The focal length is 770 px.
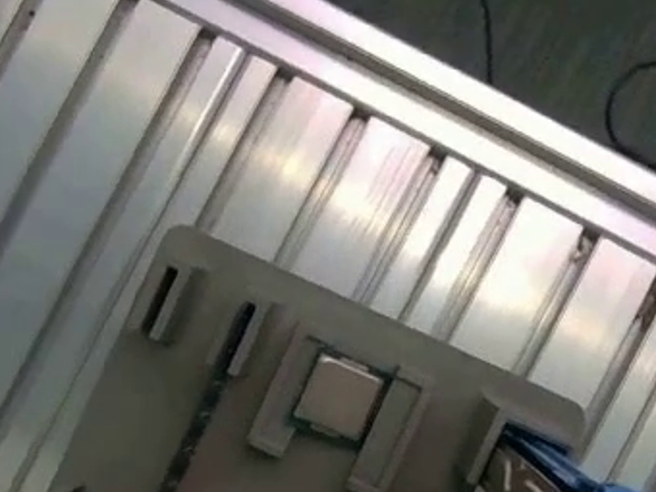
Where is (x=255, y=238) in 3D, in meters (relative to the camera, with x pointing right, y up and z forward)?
(-0.033, 0.003, 0.356)

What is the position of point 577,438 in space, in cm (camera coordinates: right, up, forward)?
(11.1, -8.6, 32.9)

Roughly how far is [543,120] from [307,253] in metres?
0.125

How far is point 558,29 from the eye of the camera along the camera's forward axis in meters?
1.206

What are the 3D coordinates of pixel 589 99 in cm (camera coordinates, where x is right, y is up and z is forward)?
(40.9, 22.8, 119.3)

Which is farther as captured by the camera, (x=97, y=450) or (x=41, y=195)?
(x=41, y=195)

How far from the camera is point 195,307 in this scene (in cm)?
34.2

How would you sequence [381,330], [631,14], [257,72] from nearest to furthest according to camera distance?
[381,330], [257,72], [631,14]

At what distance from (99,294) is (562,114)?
986 mm

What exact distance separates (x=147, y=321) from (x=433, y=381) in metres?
0.124

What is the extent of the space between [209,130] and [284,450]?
15.0 centimetres

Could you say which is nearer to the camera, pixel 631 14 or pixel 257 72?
pixel 257 72

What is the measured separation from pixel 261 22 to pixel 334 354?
0.157 meters

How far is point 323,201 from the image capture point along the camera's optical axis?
1.171 feet

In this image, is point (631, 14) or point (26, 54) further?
point (631, 14)

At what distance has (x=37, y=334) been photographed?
35.7 centimetres

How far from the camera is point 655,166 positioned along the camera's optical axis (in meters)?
1.180

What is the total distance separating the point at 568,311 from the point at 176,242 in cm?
18.1

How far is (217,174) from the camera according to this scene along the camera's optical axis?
36.0 centimetres

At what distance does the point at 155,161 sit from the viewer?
1.187 ft

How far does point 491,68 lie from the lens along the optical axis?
1207 millimetres

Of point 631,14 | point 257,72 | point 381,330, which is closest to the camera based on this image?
point 381,330

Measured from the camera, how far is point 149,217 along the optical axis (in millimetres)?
360
